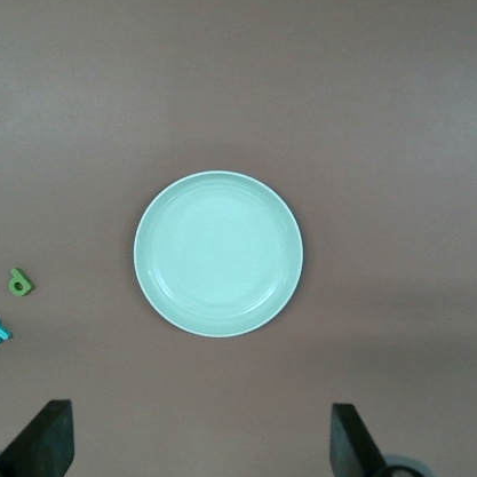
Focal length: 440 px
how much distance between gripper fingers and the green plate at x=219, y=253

377 mm.

